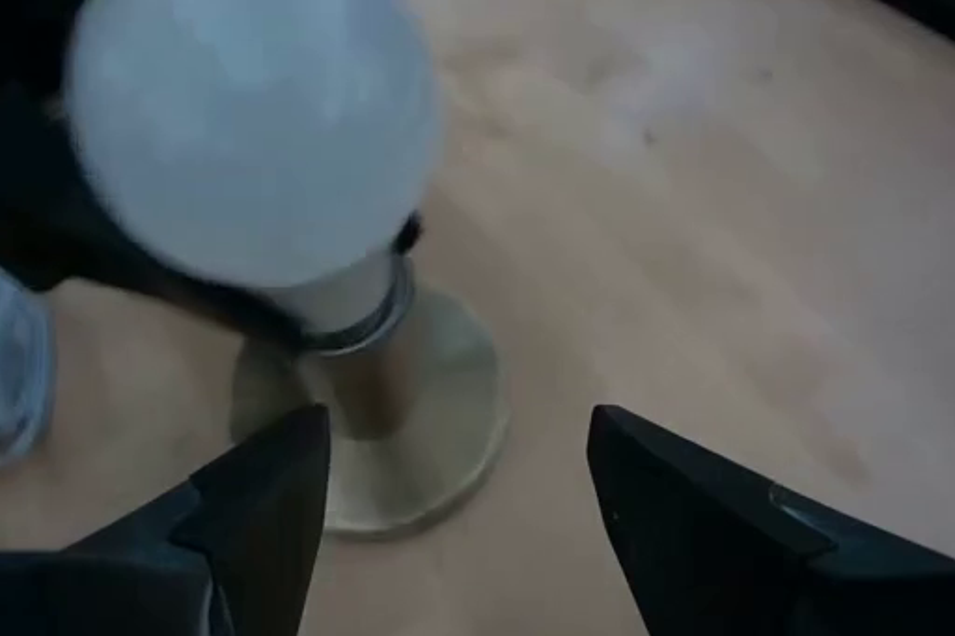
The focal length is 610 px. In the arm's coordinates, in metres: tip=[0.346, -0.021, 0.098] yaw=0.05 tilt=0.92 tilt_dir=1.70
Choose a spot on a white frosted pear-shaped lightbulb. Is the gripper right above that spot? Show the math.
White frosted pear-shaped lightbulb: pixel (252, 92)
Spot straight below the gripper: (464, 549)
Gap right in the image ~ -0.026 m
Gap up in the image ~ 0.027 m
Image right, in the arm's axes = (cos(yaw), sin(yaw)) = (cos(0.05), sin(0.05)) = (0.999, 0.050)
Image up, in the arm's axes = (-sin(yaw), cos(yaw)) = (-0.050, 0.999)
Move = gap right * image right + gap up * image up = -0.026 * (0.999, 0.050) + 0.027 * (-0.050, 0.999) = (-0.027, 0.026) m
Goal = tip + move = (0.346, -0.021) + (-0.027, 0.026) = (0.319, 0.005) m
Length of the move = sqrt((-0.027)**2 + 0.026**2) = 0.037 m
Lined up (within 0.02 m)? 0.037 >= 0.02, so no
